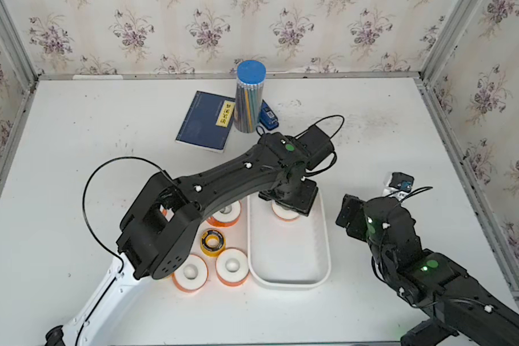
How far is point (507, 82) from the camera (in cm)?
98.6
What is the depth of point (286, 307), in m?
0.829
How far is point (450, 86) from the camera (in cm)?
119.1
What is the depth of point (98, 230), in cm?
53.2
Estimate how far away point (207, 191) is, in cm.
58.4
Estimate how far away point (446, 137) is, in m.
1.137
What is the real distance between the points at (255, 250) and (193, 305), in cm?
17.0
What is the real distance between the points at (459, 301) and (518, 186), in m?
0.540
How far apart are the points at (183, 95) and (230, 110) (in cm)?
15.3
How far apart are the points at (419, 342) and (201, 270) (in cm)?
40.2
